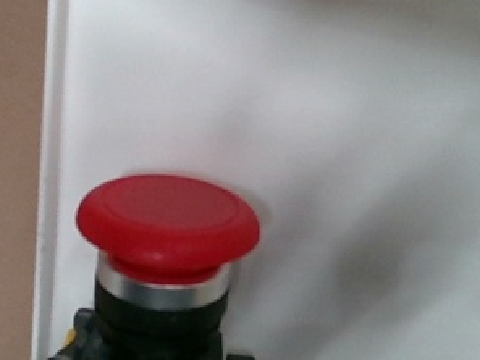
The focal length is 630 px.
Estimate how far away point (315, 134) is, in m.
0.146
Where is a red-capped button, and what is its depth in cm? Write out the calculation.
Position in the image: (162, 228)
Opposite edges: (80, 229), (259, 229)
Size in pixels = 259 - 80 = 179 px
True size ~ 3.8 cm
Distance = focal length * true size / size in pixels = 630 * 3.8 / 179 = 13.4 cm
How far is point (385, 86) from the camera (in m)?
0.139
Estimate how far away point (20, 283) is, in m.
0.333
